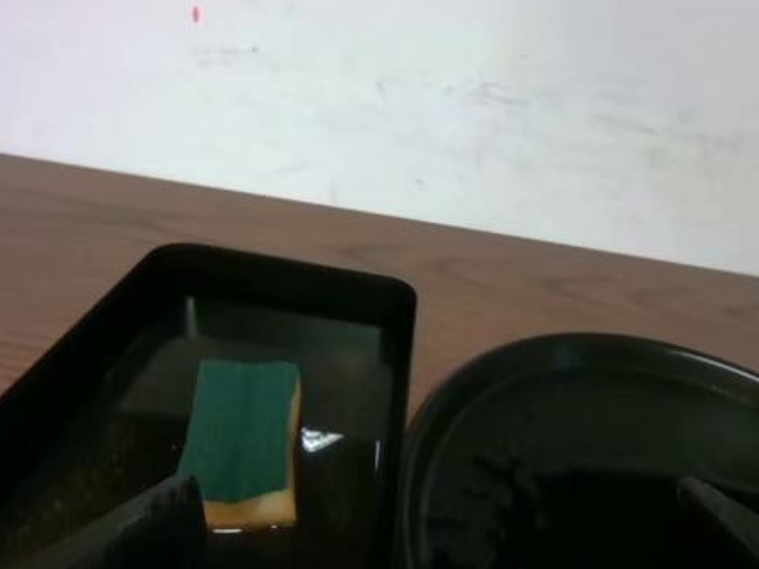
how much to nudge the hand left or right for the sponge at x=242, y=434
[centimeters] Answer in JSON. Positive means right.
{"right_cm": -10}
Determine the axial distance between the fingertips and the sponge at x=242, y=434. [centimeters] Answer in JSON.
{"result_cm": 15}
